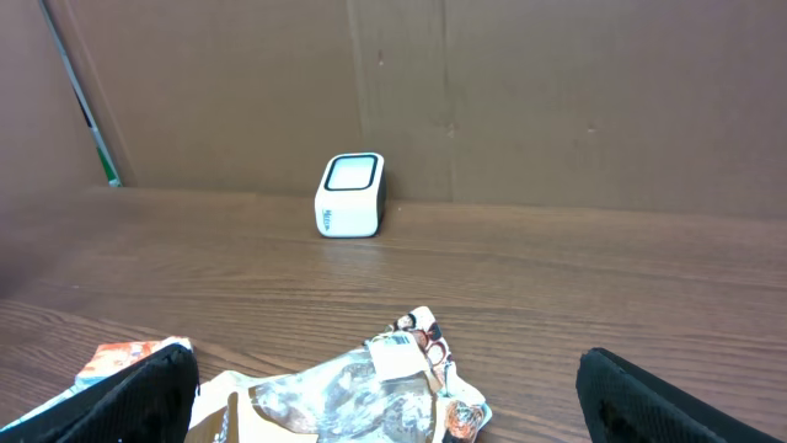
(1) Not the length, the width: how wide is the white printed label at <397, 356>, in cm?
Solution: 3.7 cm
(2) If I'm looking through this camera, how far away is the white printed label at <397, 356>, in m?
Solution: 0.309 m
